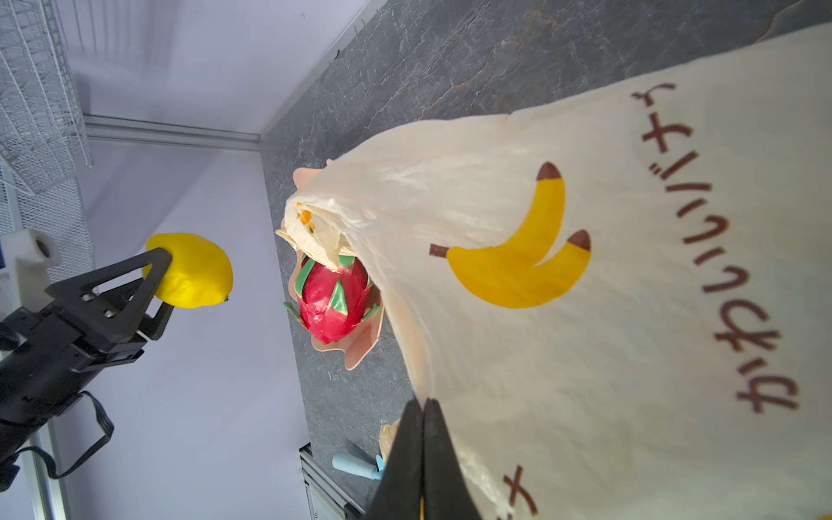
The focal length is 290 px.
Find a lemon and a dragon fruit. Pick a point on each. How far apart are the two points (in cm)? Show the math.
Lemon: at (197, 282), depth ≈ 30.4 cm
Dragon fruit: at (333, 293), depth ≈ 33.6 cm
Offset across the image ≈ 13.3 cm
Depth offset = 33.6 - 30.4 = 3.2 cm
Distance = √(offset across the image² + depth offset²) = √(13.3² + 3.2²) = 13.7 cm
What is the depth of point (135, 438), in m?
0.536
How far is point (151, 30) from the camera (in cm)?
37.0
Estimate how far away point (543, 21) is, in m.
0.221
